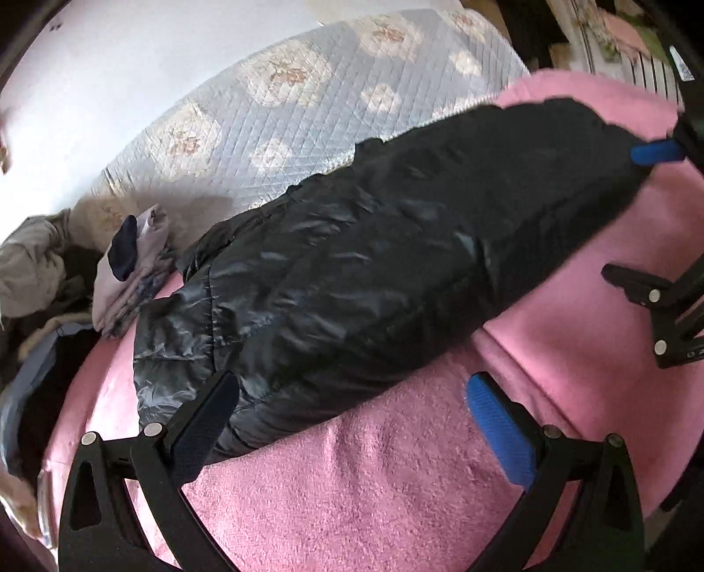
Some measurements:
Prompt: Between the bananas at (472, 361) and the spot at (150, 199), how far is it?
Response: No bananas in view, so I can't say.

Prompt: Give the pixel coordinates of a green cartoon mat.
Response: I don't see the green cartoon mat anywhere in the frame.

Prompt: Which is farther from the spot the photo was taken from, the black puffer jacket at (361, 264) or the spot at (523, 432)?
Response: The black puffer jacket at (361, 264).

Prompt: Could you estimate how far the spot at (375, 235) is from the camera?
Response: Roughly 6.2 inches from the viewpoint.

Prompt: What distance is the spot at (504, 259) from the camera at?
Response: Its depth is about 4.9 inches.

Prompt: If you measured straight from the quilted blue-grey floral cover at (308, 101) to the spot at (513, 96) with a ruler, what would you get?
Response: Approximately 18.8 inches.

